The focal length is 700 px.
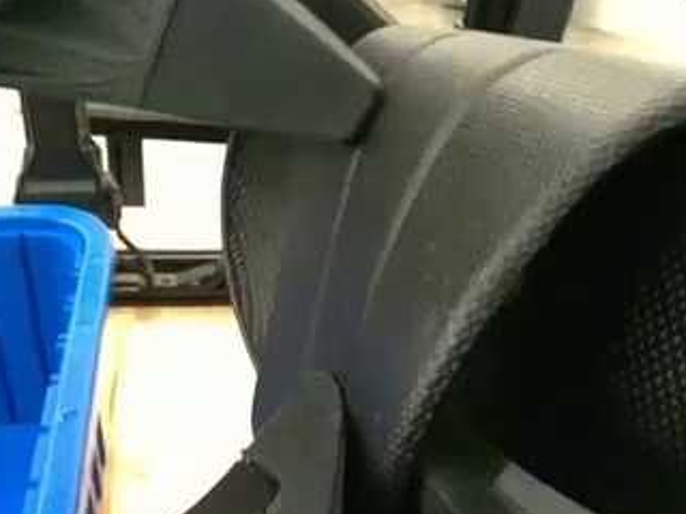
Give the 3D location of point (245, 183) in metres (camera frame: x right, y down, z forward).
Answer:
(-0.021, -0.016, 0.146)

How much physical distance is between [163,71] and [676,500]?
0.127 meters

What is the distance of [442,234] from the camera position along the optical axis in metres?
0.088

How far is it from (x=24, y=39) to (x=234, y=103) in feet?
0.126

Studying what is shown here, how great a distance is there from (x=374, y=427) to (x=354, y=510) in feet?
0.044

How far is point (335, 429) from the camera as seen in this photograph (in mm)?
84

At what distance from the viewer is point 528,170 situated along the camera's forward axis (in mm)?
81

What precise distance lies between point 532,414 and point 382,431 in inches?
3.42

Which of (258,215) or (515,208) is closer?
(515,208)

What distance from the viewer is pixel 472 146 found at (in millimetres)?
91

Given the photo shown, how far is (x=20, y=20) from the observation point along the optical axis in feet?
0.380

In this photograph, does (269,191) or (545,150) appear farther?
(269,191)

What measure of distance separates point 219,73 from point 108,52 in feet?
0.064

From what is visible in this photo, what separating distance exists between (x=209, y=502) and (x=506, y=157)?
5.2 cm

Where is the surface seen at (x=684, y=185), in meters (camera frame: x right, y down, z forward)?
(0.064, -0.013, 0.135)

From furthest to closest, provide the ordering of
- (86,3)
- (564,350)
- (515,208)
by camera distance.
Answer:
(564,350) > (86,3) > (515,208)

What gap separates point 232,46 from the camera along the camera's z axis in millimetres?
115

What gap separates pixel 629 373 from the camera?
149 millimetres

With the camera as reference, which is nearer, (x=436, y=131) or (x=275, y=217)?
(x=436, y=131)

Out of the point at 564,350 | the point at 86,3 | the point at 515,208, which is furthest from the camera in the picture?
the point at 564,350

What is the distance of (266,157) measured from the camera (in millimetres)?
142

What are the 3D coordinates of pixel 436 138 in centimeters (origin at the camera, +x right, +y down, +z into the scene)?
(1.3, -1.7, 9.9)

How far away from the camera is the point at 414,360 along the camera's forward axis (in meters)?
0.083
